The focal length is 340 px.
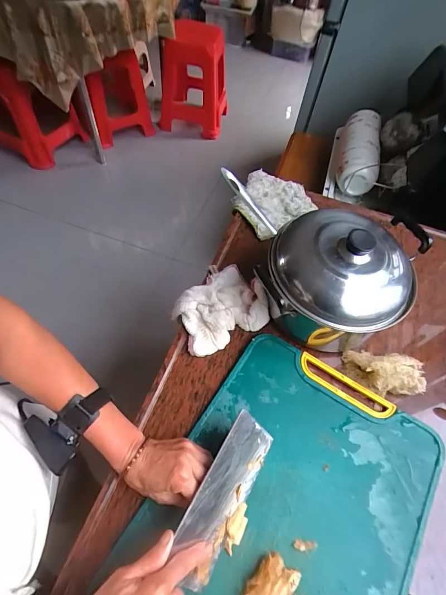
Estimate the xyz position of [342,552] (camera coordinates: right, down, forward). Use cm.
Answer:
(14.0, 29.9, 39.4)

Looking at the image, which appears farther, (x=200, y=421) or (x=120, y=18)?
(x=120, y=18)

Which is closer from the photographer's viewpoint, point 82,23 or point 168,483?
point 168,483

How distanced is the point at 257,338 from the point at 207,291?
4.27 inches

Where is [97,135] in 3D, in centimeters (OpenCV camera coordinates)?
(-72.7, -94.1, 195.0)

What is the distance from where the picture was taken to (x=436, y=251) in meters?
0.654

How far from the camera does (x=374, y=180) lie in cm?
100.9

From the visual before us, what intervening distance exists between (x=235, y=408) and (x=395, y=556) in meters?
0.248

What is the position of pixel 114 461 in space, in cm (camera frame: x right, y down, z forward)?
(-12.6, 18.9, 38.7)

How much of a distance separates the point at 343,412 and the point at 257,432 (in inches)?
5.29

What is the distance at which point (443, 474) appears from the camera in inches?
17.69

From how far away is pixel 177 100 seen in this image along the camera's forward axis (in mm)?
2268

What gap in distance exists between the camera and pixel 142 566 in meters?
0.315

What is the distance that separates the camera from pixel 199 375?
0.495 m

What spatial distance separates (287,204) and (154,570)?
607mm

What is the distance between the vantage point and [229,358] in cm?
51.5

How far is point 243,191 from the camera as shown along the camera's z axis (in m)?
0.512

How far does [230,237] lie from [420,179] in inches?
24.41

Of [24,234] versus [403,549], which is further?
[24,234]

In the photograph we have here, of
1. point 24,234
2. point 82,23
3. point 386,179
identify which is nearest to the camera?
point 386,179

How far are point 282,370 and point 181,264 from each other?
1199mm

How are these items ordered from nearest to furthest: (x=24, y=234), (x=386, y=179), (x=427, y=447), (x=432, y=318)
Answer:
(x=427, y=447) < (x=432, y=318) < (x=386, y=179) < (x=24, y=234)

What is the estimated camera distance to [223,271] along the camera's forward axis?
0.588m
